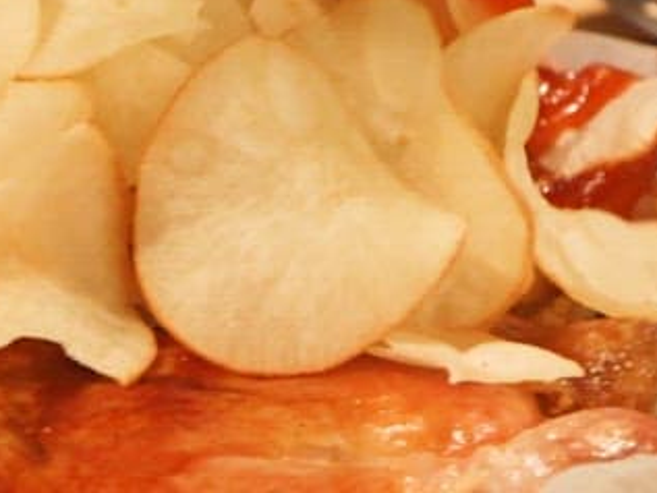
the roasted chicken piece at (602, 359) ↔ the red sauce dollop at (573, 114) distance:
62 millimetres
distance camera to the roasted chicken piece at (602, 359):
467 millimetres
